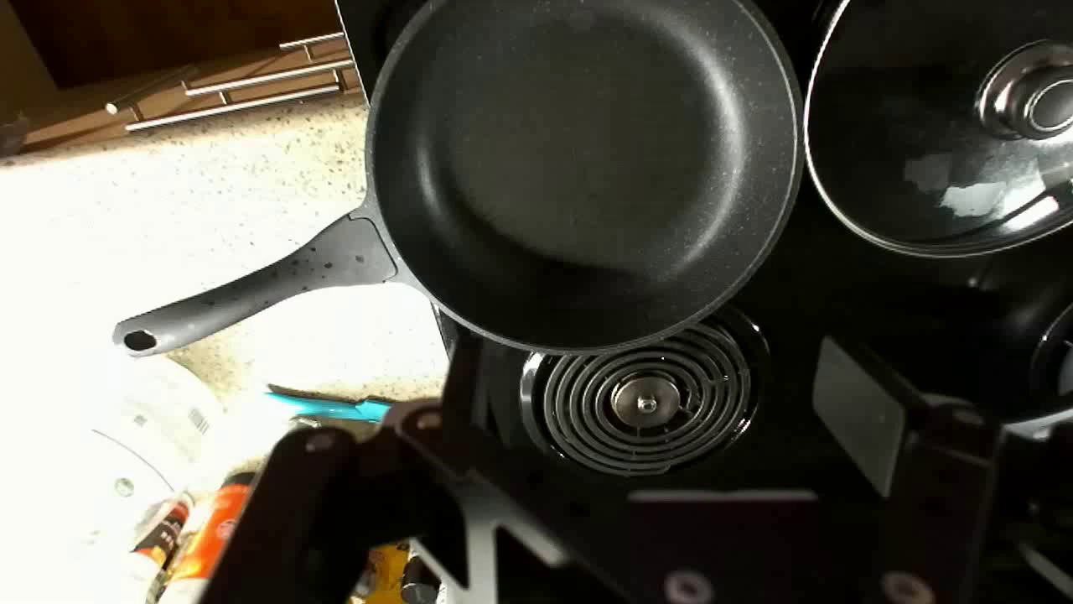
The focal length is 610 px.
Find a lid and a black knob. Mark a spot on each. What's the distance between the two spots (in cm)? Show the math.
Lid: at (940, 101), depth ~ 42.7 cm
Black knob: at (1037, 114), depth ~ 37.7 cm
Offset across the image ~ 3.6 cm
Depth offset = 42.7 - 37.7 = 5.0 cm
Straight-line distance = sqrt(offset across the image**2 + depth offset**2) = sqrt(3.6**2 + 5.0**2) = 6.2 cm
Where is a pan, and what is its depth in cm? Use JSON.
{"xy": [583, 135], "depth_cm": 42.4}
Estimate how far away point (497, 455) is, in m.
0.097
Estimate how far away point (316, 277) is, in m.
0.413
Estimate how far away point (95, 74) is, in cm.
123.3
